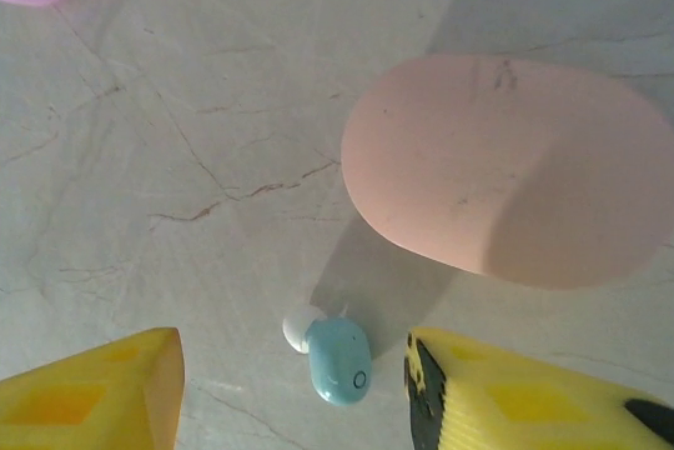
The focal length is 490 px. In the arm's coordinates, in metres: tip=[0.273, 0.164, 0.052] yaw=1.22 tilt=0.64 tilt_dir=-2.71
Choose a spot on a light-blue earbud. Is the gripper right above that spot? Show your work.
Light-blue earbud: at (336, 344)
Going straight down, the gripper lands at: (364, 297)
Gap right in the picture: about -0.004 m
Gap up in the picture: about -0.009 m
Picture right, in the arm's axes = (cos(yaw), sin(yaw)) = (cos(1.22), sin(1.22)) = (0.344, 0.939)
Picture up, in the arm's axes = (-sin(yaw), cos(yaw)) = (-0.939, 0.344)
Move = gap right * picture right + gap up * picture up = -0.004 * (0.344, 0.939) + (-0.009) * (-0.939, 0.344) = (0.007, -0.007) m
New position = tip + move = (0.273, 0.164) + (0.007, -0.007) = (0.280, 0.157) m
Length of the move = sqrt(0.007^2 + (-0.007)^2) = 0.010 m
Lined up (within 0.02 m)? 0.010 < 0.02, so yes
